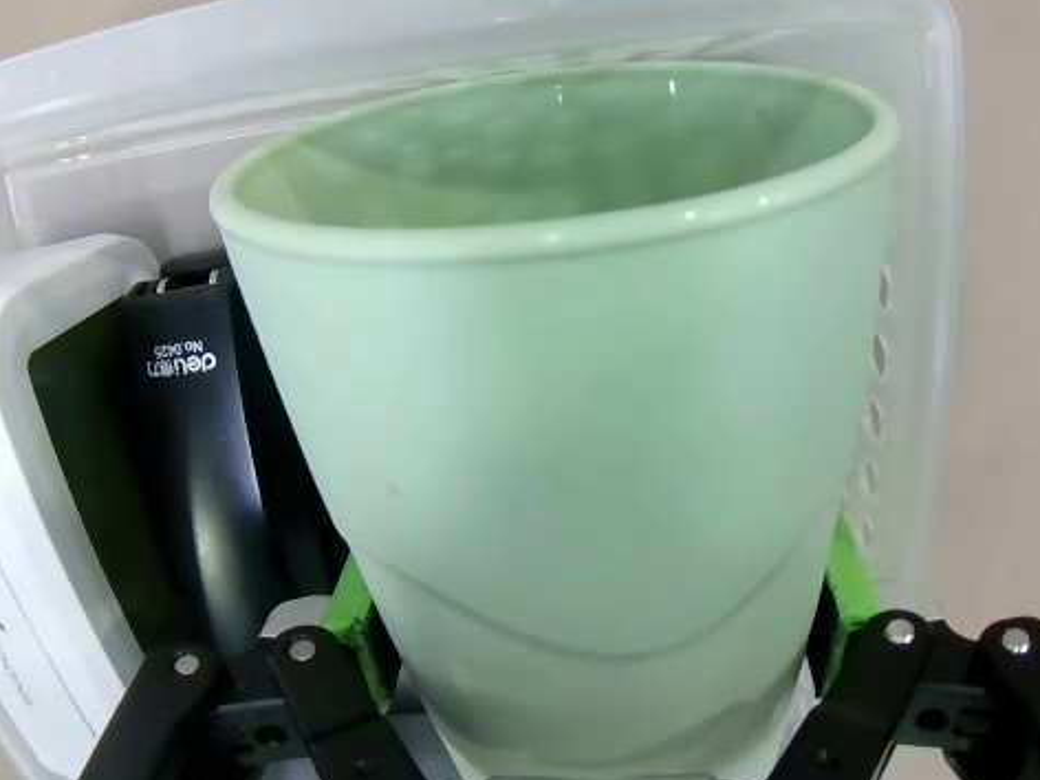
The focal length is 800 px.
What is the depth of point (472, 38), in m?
0.103
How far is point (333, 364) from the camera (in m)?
0.070
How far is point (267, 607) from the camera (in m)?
0.157
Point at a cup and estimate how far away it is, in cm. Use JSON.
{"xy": [565, 307], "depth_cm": 6.1}
